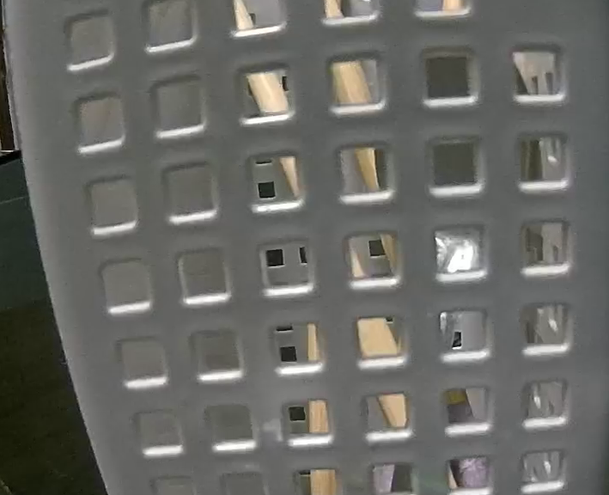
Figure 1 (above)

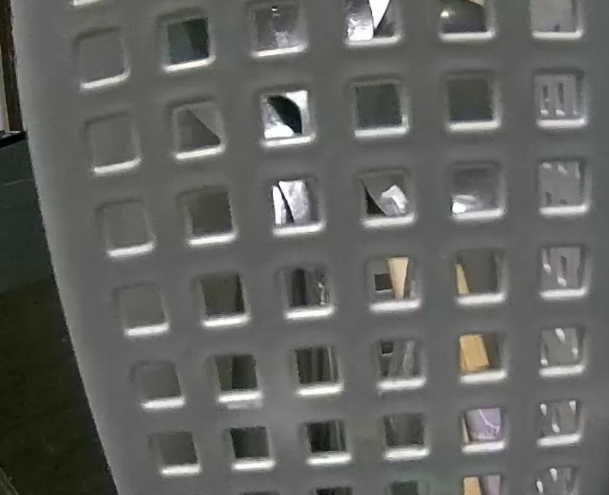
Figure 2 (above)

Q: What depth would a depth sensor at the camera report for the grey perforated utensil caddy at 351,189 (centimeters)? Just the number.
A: 7.2
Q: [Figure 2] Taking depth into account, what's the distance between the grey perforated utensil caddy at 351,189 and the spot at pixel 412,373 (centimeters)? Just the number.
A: 2.4
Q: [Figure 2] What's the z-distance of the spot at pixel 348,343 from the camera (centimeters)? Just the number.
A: 7.6
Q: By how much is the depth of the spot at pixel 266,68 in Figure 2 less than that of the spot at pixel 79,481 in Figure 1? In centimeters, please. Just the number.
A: 16.0
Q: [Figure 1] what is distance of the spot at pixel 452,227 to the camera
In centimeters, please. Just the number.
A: 7.5
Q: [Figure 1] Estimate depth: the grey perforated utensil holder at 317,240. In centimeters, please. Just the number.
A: 7.6
